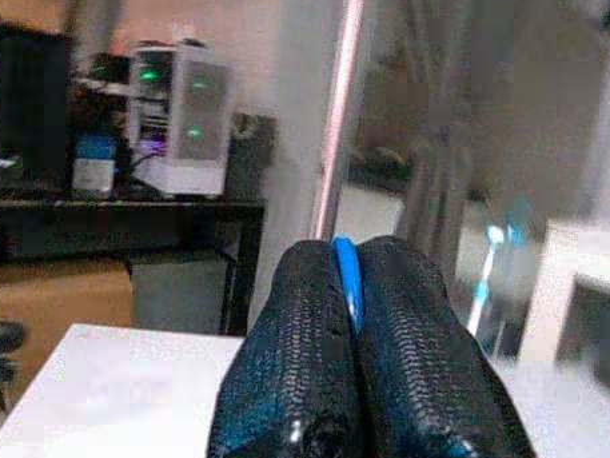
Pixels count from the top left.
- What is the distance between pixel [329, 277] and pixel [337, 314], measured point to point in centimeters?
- 1.0 centimeters
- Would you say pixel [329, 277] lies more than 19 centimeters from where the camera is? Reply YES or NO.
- NO
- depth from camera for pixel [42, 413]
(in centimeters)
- 51.0 centimeters
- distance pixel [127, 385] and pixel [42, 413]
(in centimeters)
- 9.1 centimeters
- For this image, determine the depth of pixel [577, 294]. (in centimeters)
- 93.8 centimeters
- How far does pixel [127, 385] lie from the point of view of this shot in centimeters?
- 58.0 centimeters
